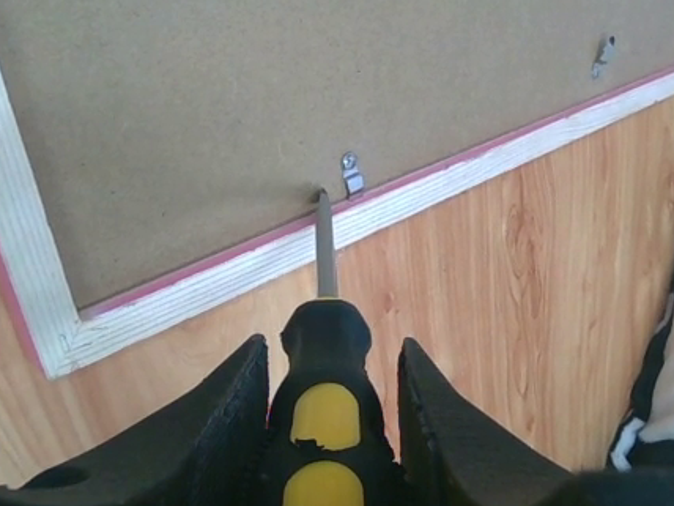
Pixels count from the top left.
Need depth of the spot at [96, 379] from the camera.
From the viewpoint of this photo, the spot at [96, 379] is 9.1 in away.
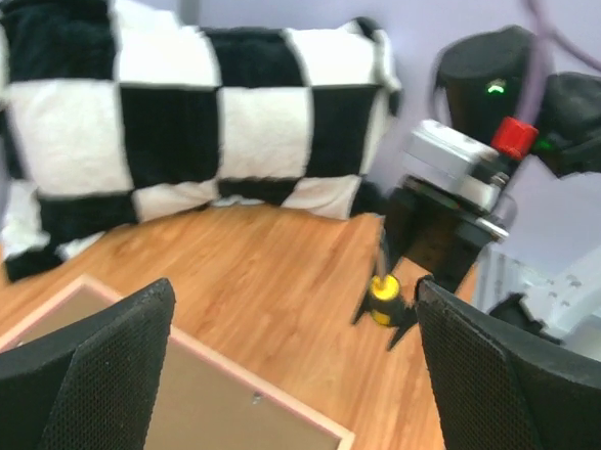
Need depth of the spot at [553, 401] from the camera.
From the viewpoint of this photo, the spot at [553, 401] is 2.6 in away.
